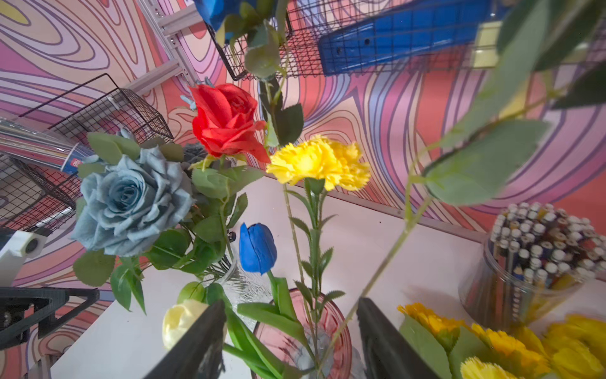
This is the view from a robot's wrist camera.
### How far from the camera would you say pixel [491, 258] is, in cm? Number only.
25.5

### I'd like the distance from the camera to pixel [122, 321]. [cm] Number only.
53.8

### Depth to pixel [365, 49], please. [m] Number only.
0.188

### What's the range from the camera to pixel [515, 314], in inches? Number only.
11.0

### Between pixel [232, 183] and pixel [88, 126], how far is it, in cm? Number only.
50.0

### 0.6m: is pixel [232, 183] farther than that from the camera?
no

